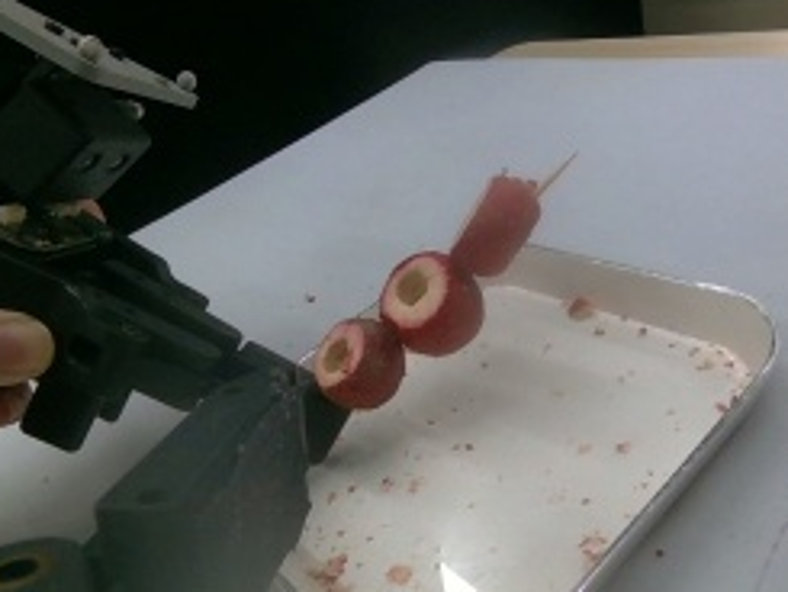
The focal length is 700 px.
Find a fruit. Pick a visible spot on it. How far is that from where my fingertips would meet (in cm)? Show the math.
Where the fingertips would meet: pixel (543, 403), depth: about 11.2 cm
Fruit: pixel (429, 297), depth: about 20.0 cm
Forward = object depth - fingertip depth = 20.0 - 11.2 = 8.8 cm
Right of the fingertips: about -2.6 cm
Down from the fingertips: about -2.5 cm
Straight-line distance = sqrt(forward^2 + right^2 + down^2) = sqrt(8.8^2 + (-2.6)^2 + (-2.5)^2) = 9.5 cm
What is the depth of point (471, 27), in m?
1.392
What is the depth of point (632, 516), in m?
0.180
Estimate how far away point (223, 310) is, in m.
0.360
